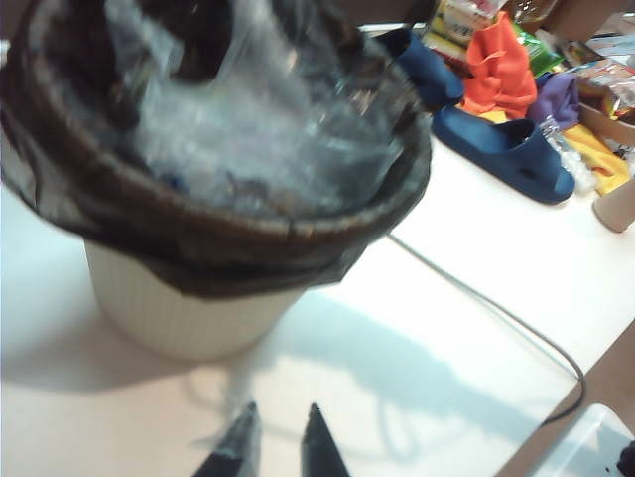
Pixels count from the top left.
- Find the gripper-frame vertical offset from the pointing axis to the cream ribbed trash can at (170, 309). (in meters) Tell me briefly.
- Shift 0.122m down.
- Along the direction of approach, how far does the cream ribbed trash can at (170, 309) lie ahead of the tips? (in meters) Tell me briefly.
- About 0.194m.
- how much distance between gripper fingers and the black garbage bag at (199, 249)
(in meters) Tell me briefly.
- It measures 0.140m.
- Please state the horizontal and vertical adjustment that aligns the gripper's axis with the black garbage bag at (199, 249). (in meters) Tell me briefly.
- It's 0.054m to the left and 0.032m down.
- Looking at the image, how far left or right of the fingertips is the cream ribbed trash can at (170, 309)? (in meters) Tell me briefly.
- Looks like 0.105m to the left.
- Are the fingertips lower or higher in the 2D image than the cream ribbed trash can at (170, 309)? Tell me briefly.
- In the 2D image, the fingertips appear lower than the cream ribbed trash can at (170, 309).
